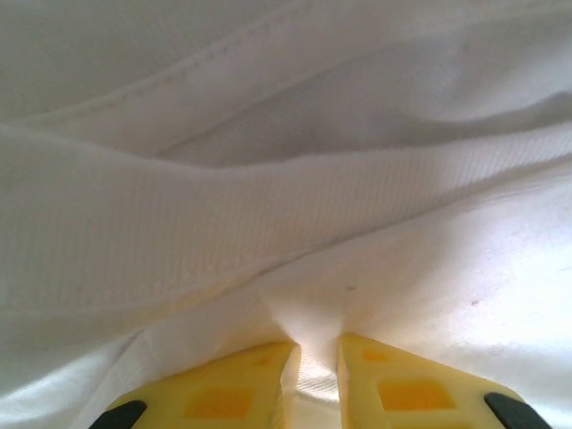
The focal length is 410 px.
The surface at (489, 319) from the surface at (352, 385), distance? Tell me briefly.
Measured point to point, the surface at (489, 319) and the surface at (352, 385) are 0.044 m apart.

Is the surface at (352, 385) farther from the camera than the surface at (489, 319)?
No.

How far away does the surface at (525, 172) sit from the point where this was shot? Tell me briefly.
The estimated depth of the surface at (525, 172) from the camera is 0.076 m.

